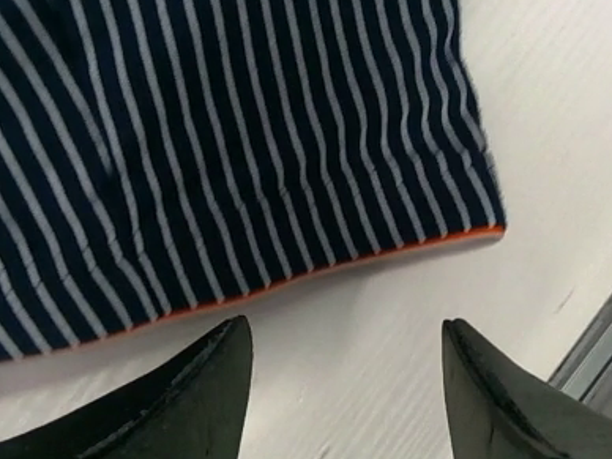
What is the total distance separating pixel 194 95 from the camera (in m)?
0.16

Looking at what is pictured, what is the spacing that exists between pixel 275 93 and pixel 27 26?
59 mm

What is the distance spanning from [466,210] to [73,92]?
0.11 m

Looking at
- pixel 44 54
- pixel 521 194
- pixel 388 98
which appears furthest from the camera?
pixel 521 194

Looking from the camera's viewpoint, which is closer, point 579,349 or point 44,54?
point 44,54

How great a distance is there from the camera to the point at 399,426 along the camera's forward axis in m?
0.20

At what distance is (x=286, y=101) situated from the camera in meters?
0.17

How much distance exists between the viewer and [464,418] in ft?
0.37

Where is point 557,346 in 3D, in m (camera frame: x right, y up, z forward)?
(0.090, -0.041, 0.211)

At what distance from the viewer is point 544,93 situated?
0.626 ft

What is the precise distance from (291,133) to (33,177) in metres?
0.06

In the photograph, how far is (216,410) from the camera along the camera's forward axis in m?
0.12

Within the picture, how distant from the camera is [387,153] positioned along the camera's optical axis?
177mm

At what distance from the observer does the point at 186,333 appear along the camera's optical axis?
178mm

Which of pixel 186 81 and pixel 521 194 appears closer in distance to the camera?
pixel 186 81

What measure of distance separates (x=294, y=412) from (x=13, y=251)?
0.09 meters

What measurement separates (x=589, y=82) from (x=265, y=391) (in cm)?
14.2

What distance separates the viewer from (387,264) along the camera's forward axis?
18.9 cm

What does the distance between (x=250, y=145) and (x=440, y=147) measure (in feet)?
0.18

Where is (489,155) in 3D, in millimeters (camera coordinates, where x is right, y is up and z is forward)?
(57, 23, 187)

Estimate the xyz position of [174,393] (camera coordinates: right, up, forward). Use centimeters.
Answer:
(-2.0, -2.5, 9.8)

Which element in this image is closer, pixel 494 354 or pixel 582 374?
pixel 494 354

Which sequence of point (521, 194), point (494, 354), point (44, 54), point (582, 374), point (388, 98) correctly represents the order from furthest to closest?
1. point (582, 374)
2. point (521, 194)
3. point (388, 98)
4. point (44, 54)
5. point (494, 354)
